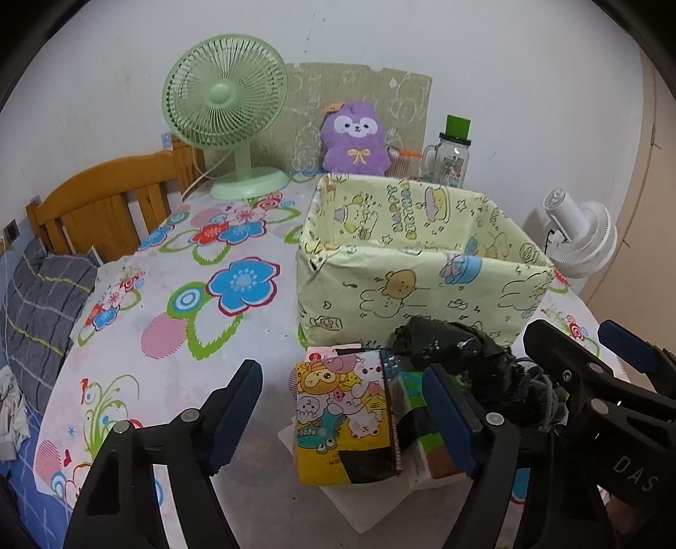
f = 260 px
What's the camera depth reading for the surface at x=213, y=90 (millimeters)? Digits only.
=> 267
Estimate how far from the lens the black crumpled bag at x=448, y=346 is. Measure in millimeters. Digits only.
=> 150
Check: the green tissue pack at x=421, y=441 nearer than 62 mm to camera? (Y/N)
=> N
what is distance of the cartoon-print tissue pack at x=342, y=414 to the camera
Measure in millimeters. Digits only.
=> 125
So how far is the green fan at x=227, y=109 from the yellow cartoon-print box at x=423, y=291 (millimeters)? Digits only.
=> 395
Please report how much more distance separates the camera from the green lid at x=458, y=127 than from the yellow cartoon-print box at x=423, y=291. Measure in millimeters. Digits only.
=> 255
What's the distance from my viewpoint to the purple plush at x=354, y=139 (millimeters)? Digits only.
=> 454
